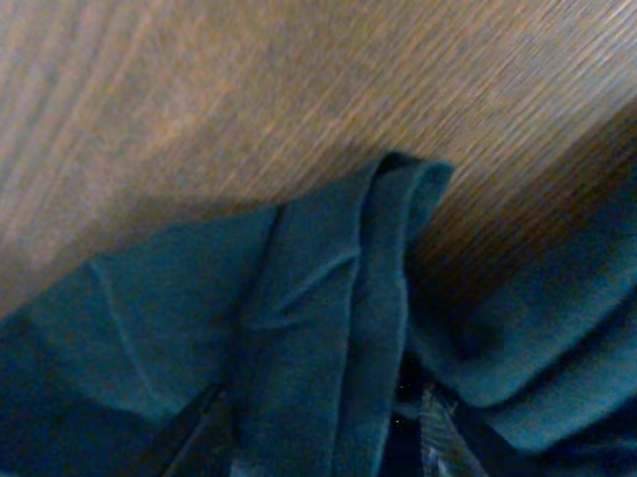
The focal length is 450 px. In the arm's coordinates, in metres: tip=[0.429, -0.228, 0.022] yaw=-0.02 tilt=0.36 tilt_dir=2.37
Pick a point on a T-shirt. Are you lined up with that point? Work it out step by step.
T-shirt: pixel (328, 315)
Where the gripper would land: (324, 404)
Error right in the picture: about 0.000 m
Error up in the picture: about 0.018 m
Picture right, in the arm's axes = (cos(yaw), sin(yaw)) = (cos(-0.02), sin(-0.02)) = (1.000, -0.020)
Picture up, in the arm's axes = (-sin(yaw), cos(yaw)) = (0.020, 1.000)
Move = error right * picture right + error up * picture up = 0.000 * (1.000, -0.020) + 0.018 * (0.020, 1.000) = (0.000, 0.018) m
Target = tip + move = (0.429, -0.228) + (0.000, 0.018) = (0.429, -0.210) m
Length of the move = sqrt(0.000^2 + 0.018^2) = 0.018 m
Lined up (within 0.02 m)? 0.018 < 0.02, so yes
